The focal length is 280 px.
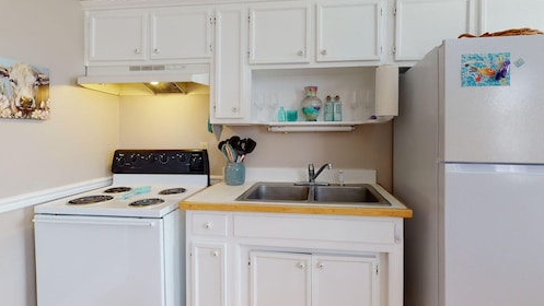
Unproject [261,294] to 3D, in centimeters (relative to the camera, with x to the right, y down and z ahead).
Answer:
(-5, 77, 158)

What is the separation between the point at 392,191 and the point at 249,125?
1183mm

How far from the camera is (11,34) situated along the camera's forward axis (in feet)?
4.99

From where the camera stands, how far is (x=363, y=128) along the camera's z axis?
209 cm

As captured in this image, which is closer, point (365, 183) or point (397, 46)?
point (397, 46)

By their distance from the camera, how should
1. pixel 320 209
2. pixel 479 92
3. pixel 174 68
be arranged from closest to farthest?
pixel 479 92 → pixel 320 209 → pixel 174 68

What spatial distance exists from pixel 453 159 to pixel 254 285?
1184mm

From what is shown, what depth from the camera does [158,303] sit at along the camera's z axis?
5.12 feet

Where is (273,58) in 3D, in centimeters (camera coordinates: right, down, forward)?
(1, -62, 182)

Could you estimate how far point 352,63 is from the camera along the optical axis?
175 centimetres

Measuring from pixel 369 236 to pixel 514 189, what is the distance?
25.9 inches

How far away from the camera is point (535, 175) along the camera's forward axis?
1.10 m

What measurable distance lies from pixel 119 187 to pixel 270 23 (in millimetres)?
1607

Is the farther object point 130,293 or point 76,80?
point 76,80

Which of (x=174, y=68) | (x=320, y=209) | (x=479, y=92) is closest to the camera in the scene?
(x=479, y=92)

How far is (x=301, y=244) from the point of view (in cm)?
152

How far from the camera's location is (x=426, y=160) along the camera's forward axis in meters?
1.37

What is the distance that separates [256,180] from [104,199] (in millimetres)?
1006

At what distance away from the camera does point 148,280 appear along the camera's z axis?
1562 mm

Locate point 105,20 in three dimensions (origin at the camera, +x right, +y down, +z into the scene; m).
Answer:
(-1.15, -0.93, 1.96)

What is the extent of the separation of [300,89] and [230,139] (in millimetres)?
658

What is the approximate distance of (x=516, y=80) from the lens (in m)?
1.08

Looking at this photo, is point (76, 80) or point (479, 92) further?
point (76, 80)
